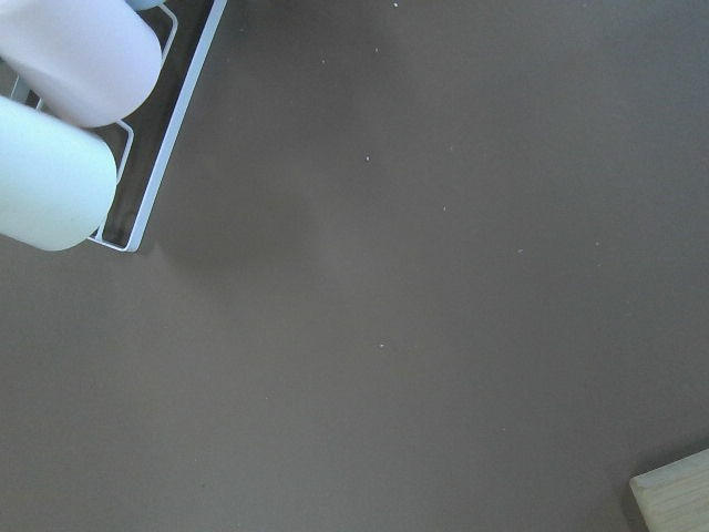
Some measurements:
Of the two, pixel (x=473, y=99) and pixel (x=21, y=200), the one nearest the camera is pixel (x=21, y=200).
Pixel (x=339, y=51) sits 37.5 centimetres from the camera.
The distance between the lens and pixel (x=125, y=389) is 39.0 centimetres.
The distance between the lens and pixel (x=629, y=512) is 35.0 centimetres.
